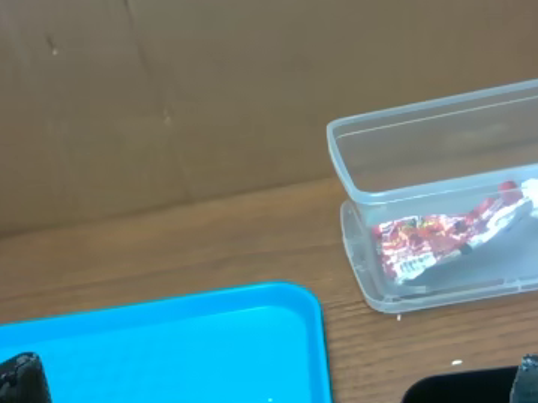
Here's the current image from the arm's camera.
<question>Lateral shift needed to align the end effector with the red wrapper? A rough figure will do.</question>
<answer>right 101 mm</answer>
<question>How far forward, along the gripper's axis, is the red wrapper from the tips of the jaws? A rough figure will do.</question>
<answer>~236 mm</answer>
